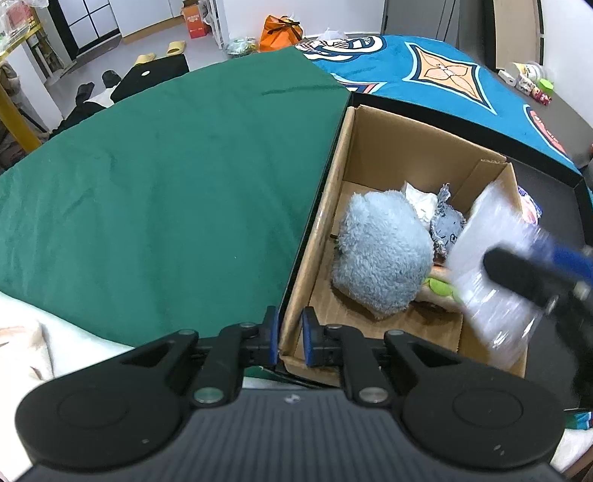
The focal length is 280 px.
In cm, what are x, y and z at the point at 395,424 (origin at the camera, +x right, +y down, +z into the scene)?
(2.1, 3.9, 4.8)

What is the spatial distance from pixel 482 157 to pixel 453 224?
6.8 cm

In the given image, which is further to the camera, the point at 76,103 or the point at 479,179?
the point at 76,103

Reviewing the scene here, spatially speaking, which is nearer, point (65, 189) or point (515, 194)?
point (515, 194)

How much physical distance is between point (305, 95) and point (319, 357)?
393mm

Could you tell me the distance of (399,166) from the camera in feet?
0.802

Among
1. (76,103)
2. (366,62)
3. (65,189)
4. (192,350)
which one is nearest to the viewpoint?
(192,350)

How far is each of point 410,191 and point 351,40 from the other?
0.442 metres

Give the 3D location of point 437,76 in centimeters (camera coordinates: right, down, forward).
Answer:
(26.8, -31.3, 41.6)

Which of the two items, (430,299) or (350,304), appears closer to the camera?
(430,299)

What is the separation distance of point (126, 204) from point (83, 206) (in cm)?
8.9

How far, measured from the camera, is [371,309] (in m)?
0.191

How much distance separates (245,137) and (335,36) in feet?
3.826

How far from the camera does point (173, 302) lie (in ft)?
0.828

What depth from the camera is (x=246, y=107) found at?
0.380 metres

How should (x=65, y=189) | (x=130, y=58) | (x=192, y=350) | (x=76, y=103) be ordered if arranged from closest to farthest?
(x=192, y=350)
(x=65, y=189)
(x=76, y=103)
(x=130, y=58)

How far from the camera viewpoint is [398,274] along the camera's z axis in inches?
6.62

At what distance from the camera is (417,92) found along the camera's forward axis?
391 millimetres

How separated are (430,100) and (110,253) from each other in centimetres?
51.4

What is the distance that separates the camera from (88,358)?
0.672 ft

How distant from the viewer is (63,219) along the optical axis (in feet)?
1.017

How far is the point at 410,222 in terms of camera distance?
18.2cm

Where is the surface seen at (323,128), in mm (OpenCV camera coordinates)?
(36, -149, 352)
